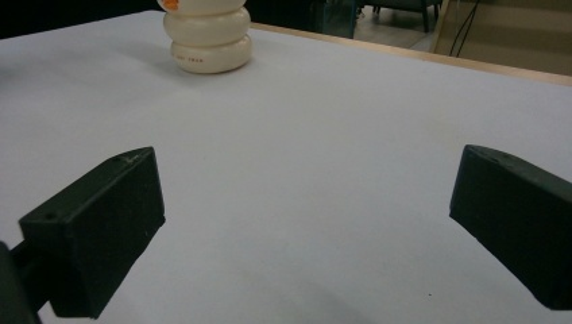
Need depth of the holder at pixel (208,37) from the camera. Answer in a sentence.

The holder at pixel (208,37) appears at a camera distance of 325 millimetres.

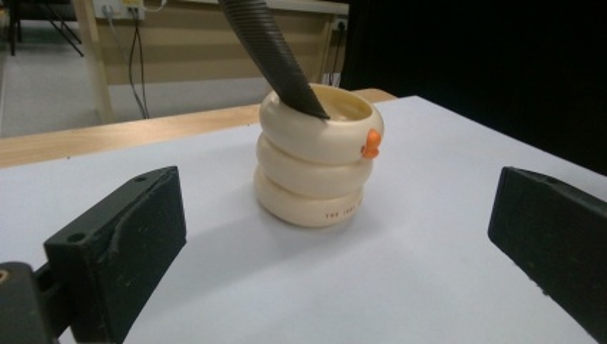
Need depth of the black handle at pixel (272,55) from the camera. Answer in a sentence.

The black handle at pixel (272,55) appears at a camera distance of 191 millimetres.

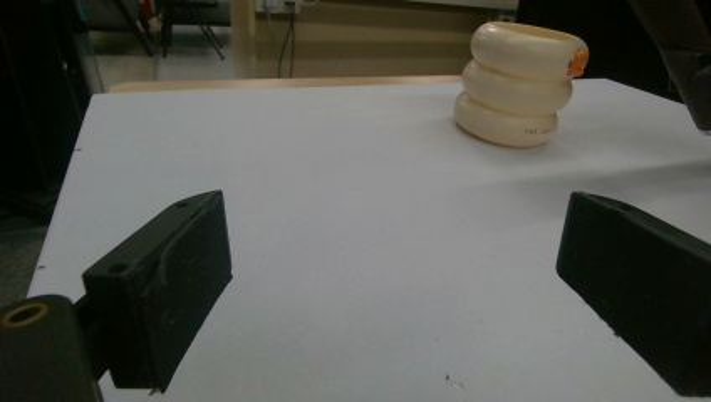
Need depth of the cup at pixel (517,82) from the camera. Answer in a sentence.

The cup at pixel (517,82) appears at a camera distance of 318 millimetres.

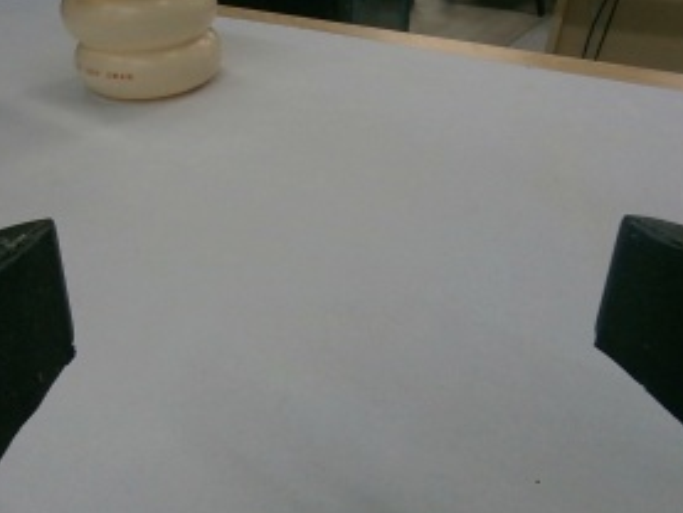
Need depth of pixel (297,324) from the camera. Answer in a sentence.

Pixel (297,324) appears at a camera distance of 191 millimetres.

